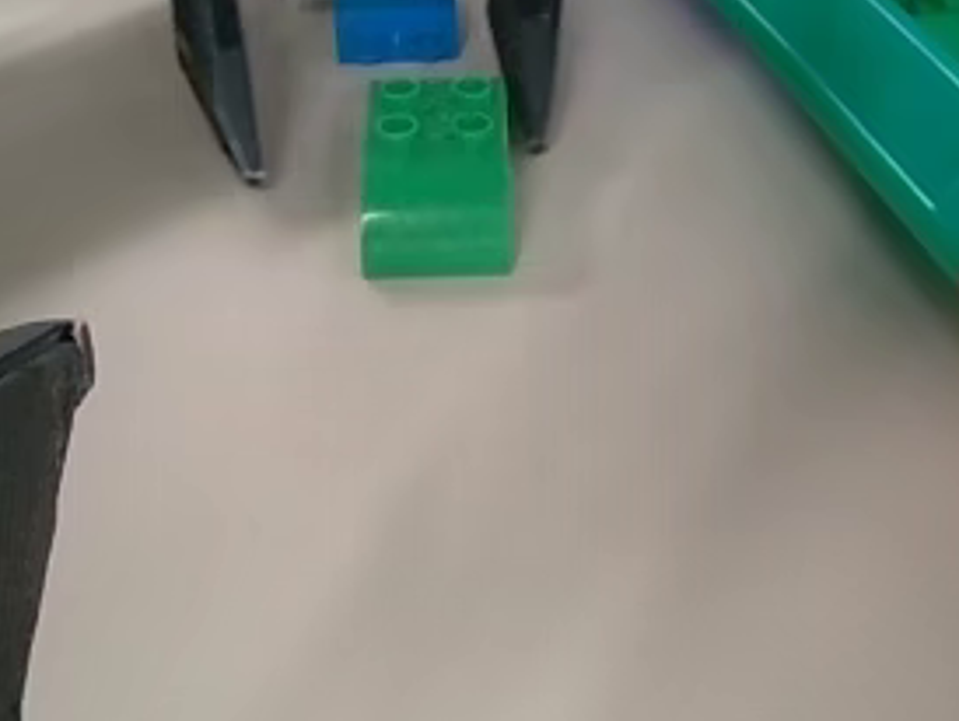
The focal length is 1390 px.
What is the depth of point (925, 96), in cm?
26.6
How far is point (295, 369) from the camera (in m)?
0.262
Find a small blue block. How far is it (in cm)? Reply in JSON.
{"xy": [393, 22], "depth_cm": 34.8}
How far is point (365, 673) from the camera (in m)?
0.207
